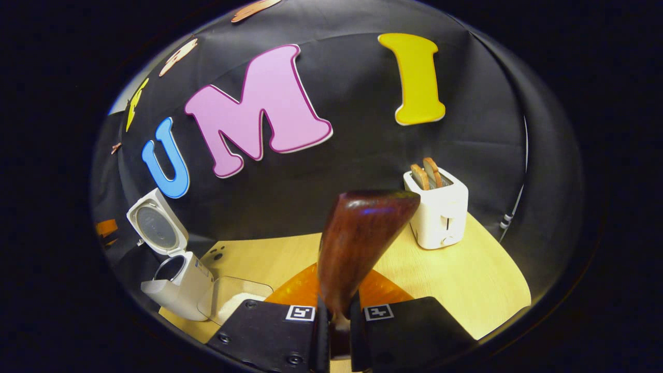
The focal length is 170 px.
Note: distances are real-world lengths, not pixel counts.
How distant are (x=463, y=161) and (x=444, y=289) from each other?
0.40 metres

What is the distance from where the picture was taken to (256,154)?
1.270 feet

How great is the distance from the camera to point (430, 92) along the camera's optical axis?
0.954 feet

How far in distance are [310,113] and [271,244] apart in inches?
21.79

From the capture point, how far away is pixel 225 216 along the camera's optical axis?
0.55m

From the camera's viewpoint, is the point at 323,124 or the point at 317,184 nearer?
the point at 323,124

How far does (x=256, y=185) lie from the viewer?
1.482 ft

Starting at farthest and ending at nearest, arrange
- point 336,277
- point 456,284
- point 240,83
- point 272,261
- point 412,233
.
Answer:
point 272,261 > point 412,233 > point 240,83 > point 456,284 > point 336,277

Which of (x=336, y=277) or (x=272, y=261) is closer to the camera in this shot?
(x=336, y=277)

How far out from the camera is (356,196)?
64 millimetres

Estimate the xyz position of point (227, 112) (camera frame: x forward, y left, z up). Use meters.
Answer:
(0.308, 0.262, 0.222)

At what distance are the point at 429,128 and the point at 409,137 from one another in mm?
70

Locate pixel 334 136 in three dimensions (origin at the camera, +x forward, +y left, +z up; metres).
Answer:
(0.371, -0.004, 0.145)

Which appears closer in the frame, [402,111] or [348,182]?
[402,111]

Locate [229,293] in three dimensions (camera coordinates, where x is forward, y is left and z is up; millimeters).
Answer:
(361, 340, -386)

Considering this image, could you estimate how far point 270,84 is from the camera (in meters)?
0.28

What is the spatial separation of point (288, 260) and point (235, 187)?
0.32 m

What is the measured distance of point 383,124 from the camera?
0.35 m

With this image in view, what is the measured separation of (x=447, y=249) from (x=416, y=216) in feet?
0.43

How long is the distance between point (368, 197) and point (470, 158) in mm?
508

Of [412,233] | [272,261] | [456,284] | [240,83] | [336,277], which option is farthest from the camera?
[272,261]

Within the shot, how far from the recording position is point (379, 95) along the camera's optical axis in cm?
30.9

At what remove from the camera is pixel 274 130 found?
0.35 meters
